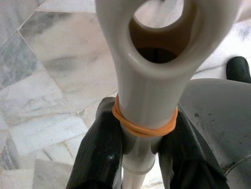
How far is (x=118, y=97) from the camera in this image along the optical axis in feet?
0.210

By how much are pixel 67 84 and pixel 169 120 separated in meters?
0.676

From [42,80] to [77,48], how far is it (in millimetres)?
220

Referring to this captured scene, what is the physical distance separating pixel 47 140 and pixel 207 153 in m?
0.812

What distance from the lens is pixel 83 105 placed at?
68.5 centimetres

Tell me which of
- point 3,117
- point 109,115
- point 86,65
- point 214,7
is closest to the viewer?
point 214,7

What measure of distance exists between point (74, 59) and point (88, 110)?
0.221 meters

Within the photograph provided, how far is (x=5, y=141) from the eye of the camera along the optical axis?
0.775 m

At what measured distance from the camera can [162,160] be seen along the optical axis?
69 mm

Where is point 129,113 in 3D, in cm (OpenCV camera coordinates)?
(0.1, 0.7, 5.9)

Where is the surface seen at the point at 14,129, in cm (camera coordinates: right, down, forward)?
(-54.1, 17.2, 75.7)

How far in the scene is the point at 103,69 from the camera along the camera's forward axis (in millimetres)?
639

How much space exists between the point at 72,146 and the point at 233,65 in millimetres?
728

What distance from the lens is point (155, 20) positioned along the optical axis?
0.569 meters

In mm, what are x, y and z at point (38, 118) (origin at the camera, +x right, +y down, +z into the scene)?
(-409, 113, 728)

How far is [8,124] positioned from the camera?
2.483 ft

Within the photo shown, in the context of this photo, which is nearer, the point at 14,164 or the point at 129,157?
the point at 129,157

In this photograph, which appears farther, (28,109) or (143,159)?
(28,109)

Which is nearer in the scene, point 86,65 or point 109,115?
point 109,115

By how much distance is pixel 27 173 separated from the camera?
2.557 ft

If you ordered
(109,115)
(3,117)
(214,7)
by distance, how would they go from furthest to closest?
(3,117) → (109,115) → (214,7)

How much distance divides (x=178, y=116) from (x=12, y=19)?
32.44 inches

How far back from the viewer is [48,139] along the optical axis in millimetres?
735
